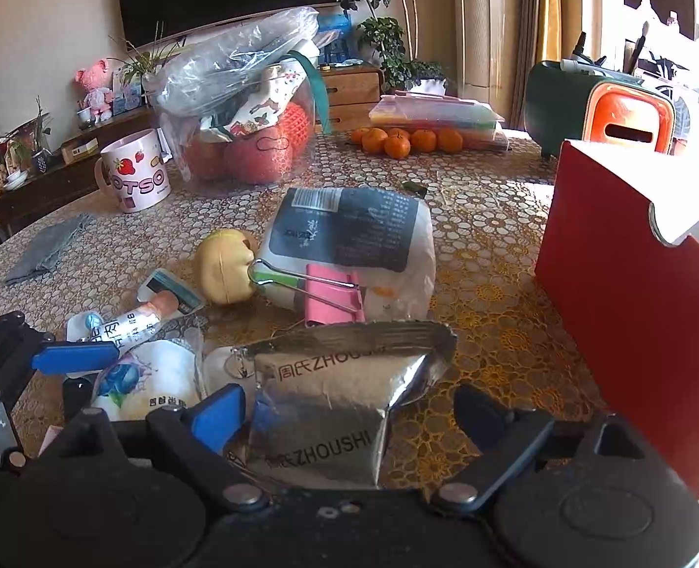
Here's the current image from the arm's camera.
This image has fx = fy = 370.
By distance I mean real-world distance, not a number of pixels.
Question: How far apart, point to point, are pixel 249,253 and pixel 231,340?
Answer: Roughly 0.060 metres.

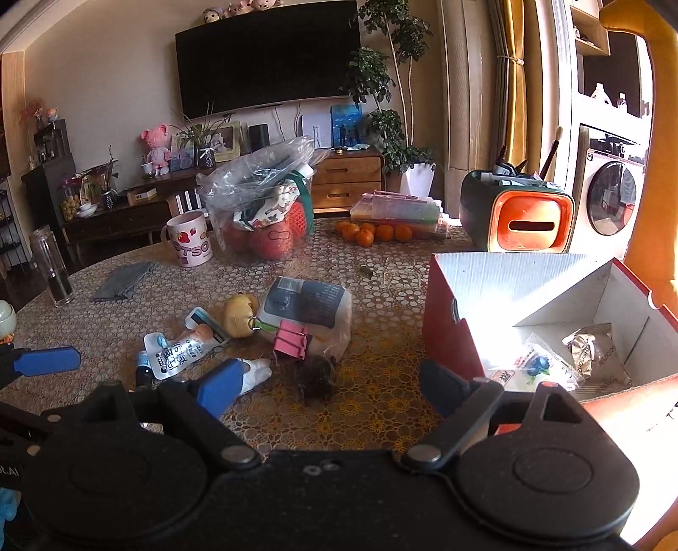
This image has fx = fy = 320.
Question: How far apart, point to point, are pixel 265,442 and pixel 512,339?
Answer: Roughly 0.314 metres.

